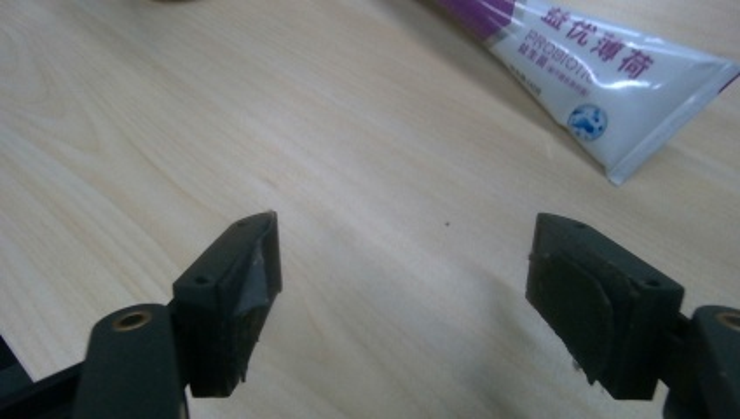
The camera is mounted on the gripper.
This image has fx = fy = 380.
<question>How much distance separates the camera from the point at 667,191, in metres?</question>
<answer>0.133</answer>
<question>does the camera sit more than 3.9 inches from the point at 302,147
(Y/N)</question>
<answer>Y</answer>
